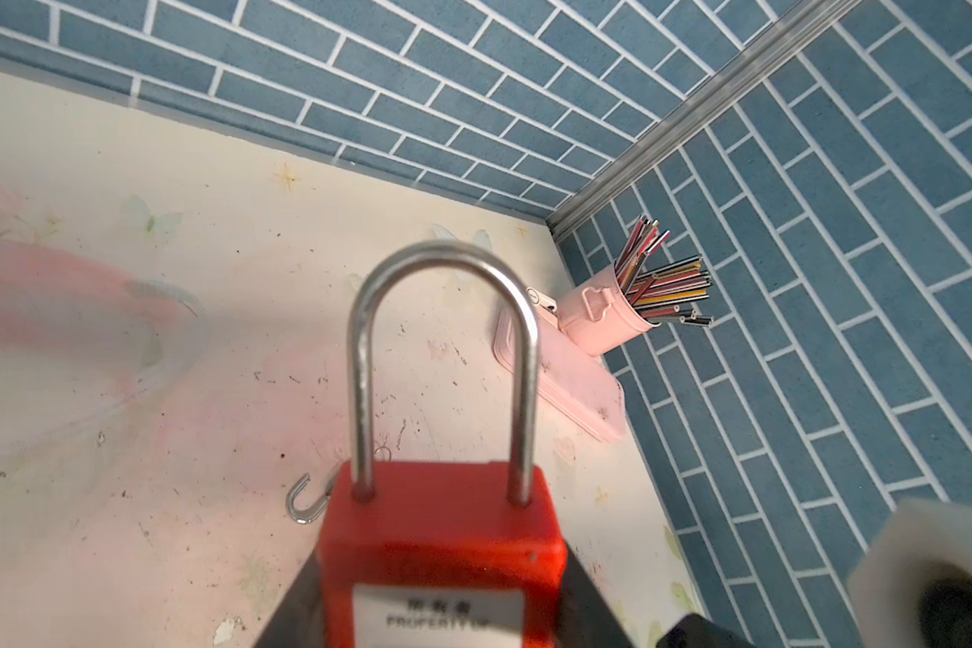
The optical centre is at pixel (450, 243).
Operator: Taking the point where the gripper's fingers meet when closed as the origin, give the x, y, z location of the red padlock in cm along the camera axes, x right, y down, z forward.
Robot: (0.2, -1.1, -2.0)
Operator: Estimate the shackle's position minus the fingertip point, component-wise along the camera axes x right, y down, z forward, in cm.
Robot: (-0.7, -5.3, -1.3)
